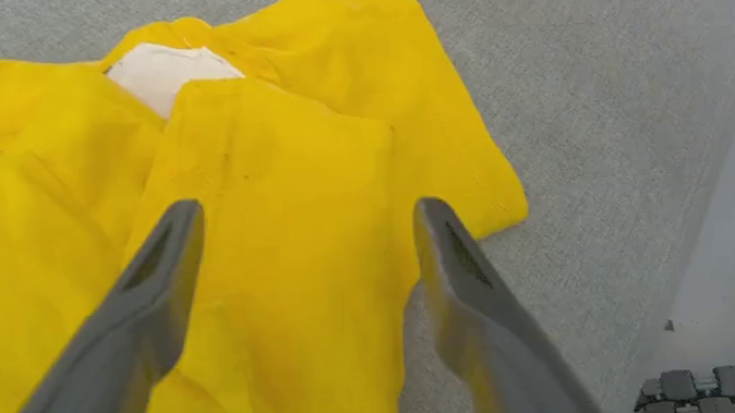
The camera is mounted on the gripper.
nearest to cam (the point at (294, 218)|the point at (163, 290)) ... point at (163, 290)
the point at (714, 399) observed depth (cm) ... 42.8
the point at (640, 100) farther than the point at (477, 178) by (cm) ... 3.7
